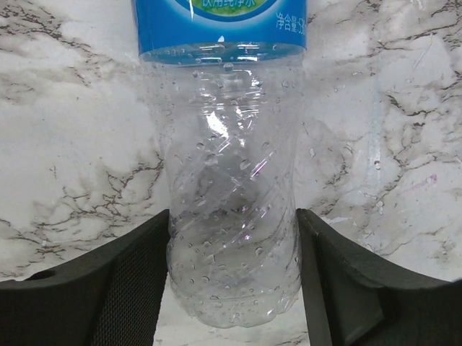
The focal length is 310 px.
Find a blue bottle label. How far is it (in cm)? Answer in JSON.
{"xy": [175, 21], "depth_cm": 9.1}
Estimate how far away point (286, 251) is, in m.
0.126
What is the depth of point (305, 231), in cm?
12.5
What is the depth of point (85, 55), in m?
0.150
